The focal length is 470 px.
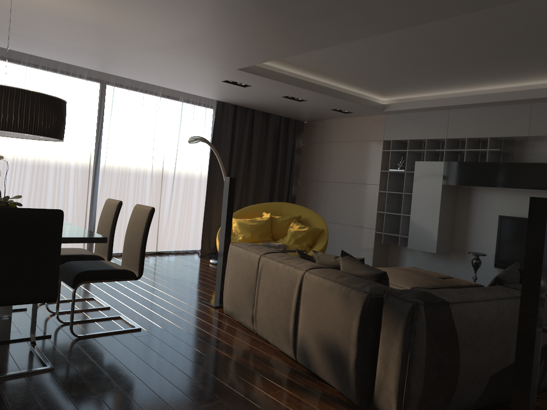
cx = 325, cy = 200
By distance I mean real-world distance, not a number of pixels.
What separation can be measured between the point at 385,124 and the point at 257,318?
445 cm

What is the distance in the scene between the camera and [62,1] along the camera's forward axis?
365 cm

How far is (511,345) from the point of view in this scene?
2.79 meters

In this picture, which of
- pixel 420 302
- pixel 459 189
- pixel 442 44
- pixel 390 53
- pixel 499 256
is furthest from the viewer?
pixel 459 189

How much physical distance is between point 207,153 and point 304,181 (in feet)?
6.25

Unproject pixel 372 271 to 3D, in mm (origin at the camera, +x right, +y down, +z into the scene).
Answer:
(306, 460, 3036)

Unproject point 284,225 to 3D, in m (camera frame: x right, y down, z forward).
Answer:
(-0.56, 0.35, 6.56)

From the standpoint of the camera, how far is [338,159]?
26.3 ft

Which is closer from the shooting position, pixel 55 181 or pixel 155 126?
pixel 55 181

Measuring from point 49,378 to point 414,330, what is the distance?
208 centimetres

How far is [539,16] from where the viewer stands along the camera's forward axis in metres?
3.61

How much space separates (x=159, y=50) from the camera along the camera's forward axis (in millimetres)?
4828

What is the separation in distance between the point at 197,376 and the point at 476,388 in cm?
166

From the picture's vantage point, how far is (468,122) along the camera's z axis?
20.6 feet

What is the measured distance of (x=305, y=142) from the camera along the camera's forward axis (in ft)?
29.2

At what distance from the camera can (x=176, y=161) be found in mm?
7416

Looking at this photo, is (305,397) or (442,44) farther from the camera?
(442,44)

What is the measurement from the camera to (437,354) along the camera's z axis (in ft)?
8.06

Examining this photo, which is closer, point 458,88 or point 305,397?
point 305,397

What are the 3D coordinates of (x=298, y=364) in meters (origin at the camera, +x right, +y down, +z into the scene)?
(-0.19, 1.13, 3.24)

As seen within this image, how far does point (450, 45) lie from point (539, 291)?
9.32 feet

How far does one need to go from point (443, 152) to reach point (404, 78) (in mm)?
1438

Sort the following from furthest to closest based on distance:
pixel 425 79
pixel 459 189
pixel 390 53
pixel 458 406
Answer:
pixel 459 189
pixel 425 79
pixel 390 53
pixel 458 406
